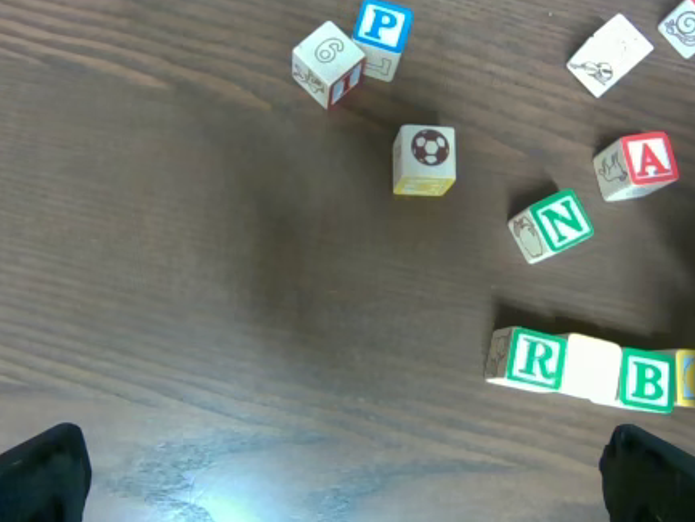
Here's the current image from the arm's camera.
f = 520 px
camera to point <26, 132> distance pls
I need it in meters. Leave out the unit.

0.297

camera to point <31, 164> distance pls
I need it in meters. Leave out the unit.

0.294

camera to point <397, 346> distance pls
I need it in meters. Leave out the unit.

0.293

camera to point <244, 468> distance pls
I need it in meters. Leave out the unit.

0.271

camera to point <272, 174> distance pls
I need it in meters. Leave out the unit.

0.306

